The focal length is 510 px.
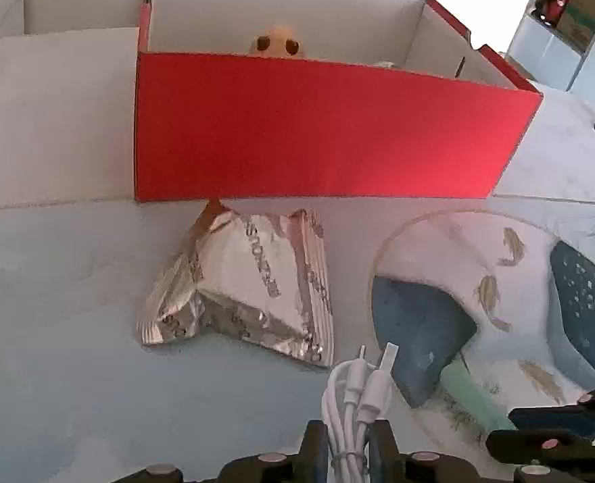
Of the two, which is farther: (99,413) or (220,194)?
(220,194)

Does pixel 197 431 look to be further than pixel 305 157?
No

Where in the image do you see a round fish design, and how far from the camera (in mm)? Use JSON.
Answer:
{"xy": [520, 294], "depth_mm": 330}

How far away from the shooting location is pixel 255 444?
0.725ft

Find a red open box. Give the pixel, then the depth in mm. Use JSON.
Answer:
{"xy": [324, 125], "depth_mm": 313}

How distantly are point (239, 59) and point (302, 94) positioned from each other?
0.148 ft

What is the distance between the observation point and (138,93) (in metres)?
0.266

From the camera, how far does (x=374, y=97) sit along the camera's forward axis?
30.3 cm

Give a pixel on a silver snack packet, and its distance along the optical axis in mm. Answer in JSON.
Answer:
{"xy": [249, 287], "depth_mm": 250}

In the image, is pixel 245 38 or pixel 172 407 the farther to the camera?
pixel 245 38

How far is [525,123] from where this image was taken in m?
0.347

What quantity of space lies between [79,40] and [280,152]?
1.105 ft

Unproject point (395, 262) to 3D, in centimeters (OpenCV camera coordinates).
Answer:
(6.4, 1.3, 32.8)

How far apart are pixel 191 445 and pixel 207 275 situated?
0.082 meters

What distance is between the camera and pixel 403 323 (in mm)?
292

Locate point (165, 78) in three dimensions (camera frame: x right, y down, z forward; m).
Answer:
(-0.073, -0.091, 0.262)

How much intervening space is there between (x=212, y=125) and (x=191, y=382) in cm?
14.8

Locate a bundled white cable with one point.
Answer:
(351,436)

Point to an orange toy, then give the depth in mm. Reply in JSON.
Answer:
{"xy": [276, 44], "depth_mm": 368}

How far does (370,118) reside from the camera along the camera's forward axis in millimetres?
316

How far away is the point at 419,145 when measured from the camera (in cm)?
34.2

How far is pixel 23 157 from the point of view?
34.0 centimetres
